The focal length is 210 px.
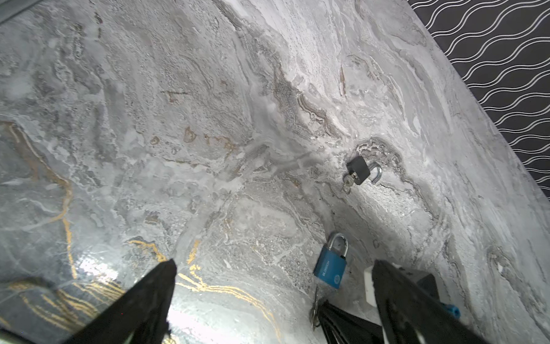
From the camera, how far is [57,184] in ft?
0.590

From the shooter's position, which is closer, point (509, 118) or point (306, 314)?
point (306, 314)

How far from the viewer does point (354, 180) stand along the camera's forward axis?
0.312 metres

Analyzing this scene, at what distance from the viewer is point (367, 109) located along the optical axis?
0.343 meters

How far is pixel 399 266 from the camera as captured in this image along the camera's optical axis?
0.339 m

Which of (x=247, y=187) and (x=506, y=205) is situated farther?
(x=506, y=205)

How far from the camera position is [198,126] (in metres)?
0.230

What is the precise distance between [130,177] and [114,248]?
6.1 cm

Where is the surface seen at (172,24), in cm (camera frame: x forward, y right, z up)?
(22.7, -11.8, 15.9)

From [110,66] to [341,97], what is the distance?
0.973 feet

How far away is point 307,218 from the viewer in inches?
10.93

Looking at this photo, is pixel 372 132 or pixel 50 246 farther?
pixel 372 132

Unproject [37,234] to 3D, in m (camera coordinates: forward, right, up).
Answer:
(0.174, -0.195, -0.048)

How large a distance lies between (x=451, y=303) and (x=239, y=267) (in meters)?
0.398

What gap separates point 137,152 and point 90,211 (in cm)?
6.2

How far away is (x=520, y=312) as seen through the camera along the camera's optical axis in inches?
18.57

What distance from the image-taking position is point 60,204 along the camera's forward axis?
180 mm

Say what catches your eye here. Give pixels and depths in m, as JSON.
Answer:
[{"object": "blue padlock", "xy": [330, 268], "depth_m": 0.268}]
